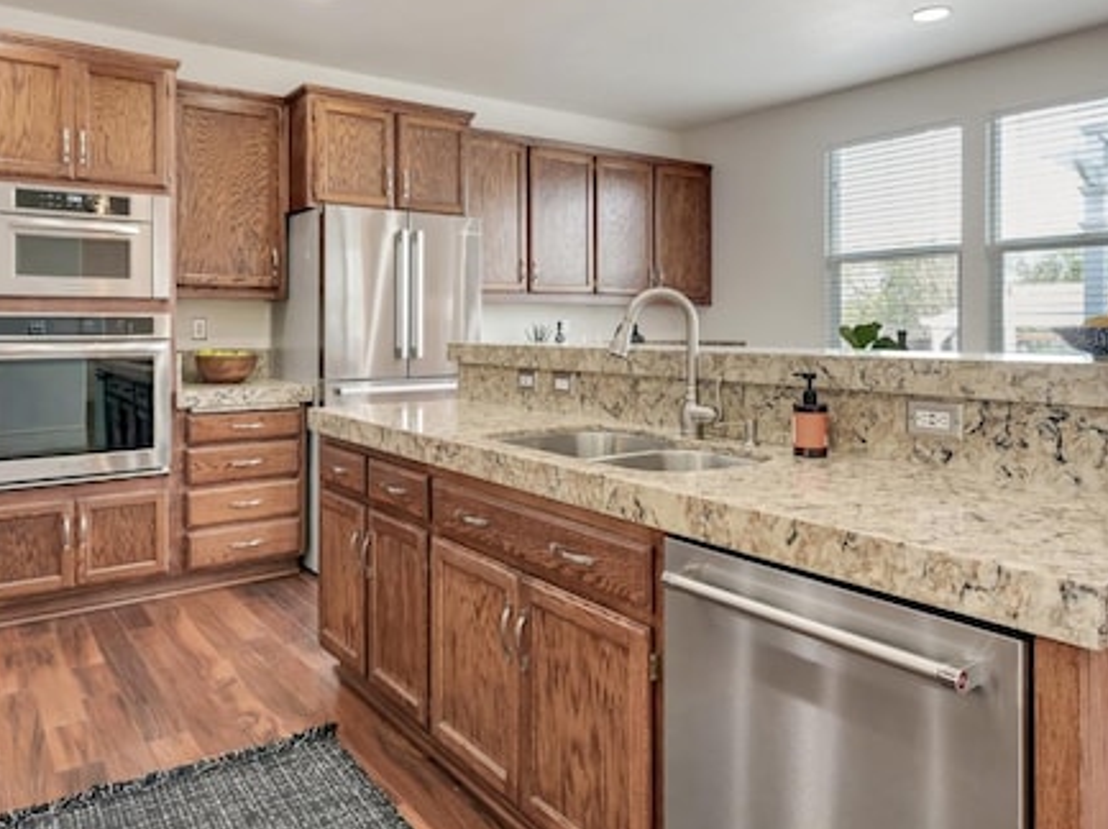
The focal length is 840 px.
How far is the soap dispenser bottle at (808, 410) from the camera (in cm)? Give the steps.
Endpoints: (811, 371), (810, 459)
Physical span ≈ 19.1 cm
Span in the image = √((811 − 810)² + (459 − 371)²) = 88 px
Depth = focal length × physical span / span in the image = 840 × 19.1 / 88 = 182.3 cm
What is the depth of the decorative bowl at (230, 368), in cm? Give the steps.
Endpoints: (193, 361), (258, 361)
Physical span ≈ 31.9 cm
Span in the image = 258 − 193 = 65 px
Depth = focal length × physical span / span in the image = 840 × 31.9 / 65 = 412.2 cm
